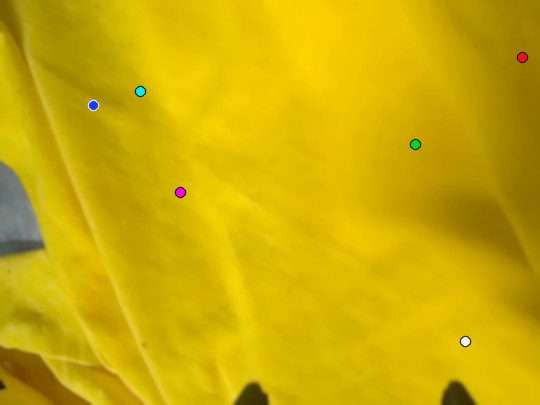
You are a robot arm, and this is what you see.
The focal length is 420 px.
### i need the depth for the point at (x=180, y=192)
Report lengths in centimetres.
18.0

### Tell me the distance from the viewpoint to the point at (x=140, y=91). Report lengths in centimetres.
19.0

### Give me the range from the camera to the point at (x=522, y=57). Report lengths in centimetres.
9.0

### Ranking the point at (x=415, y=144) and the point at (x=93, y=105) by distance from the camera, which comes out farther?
point at (x=93, y=105)

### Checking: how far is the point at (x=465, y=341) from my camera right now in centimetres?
11.1

